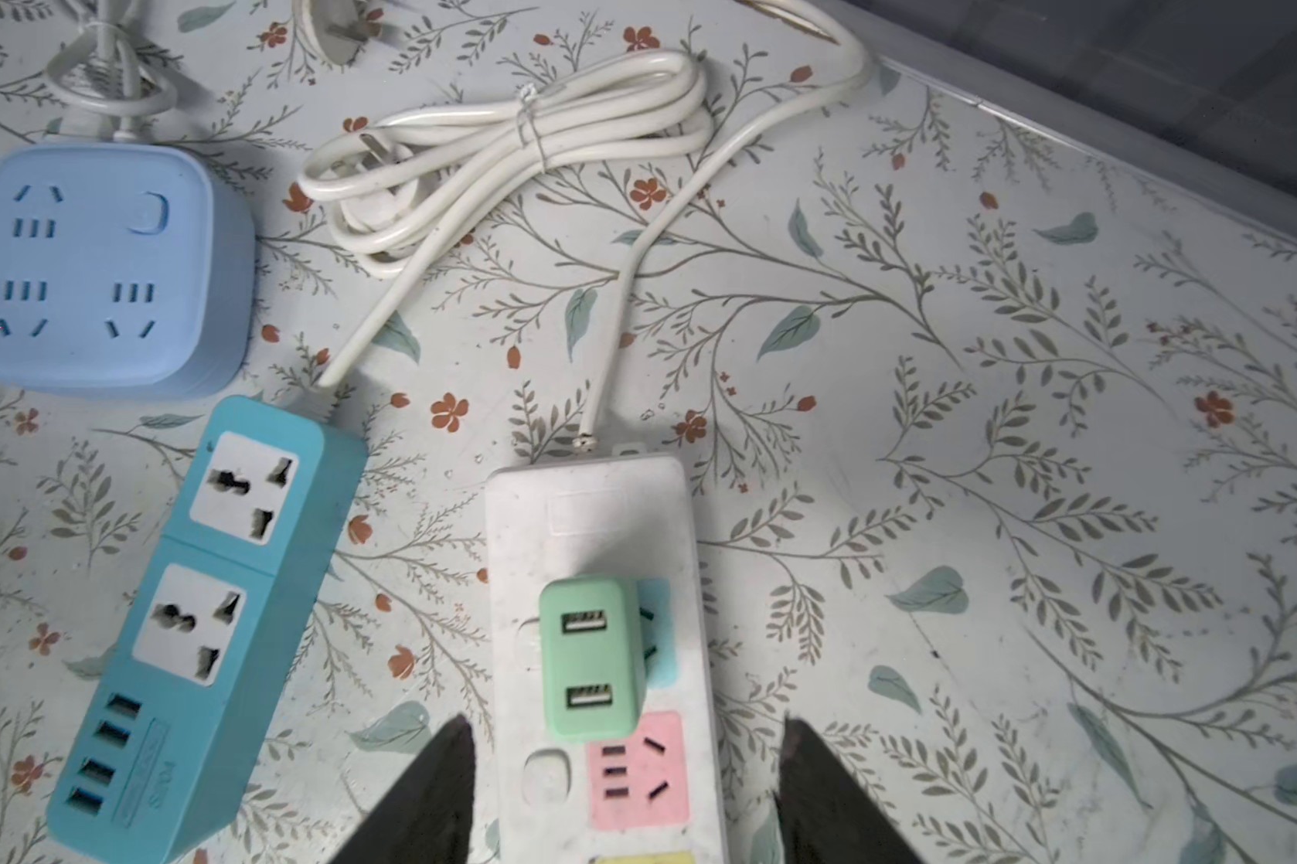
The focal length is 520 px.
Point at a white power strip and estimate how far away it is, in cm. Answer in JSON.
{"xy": [522, 522], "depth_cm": 19.4}
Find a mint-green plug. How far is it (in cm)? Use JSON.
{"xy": [591, 657], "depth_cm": 14.2}
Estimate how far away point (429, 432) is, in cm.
23.1
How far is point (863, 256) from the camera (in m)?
0.24
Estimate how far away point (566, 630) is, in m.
0.14
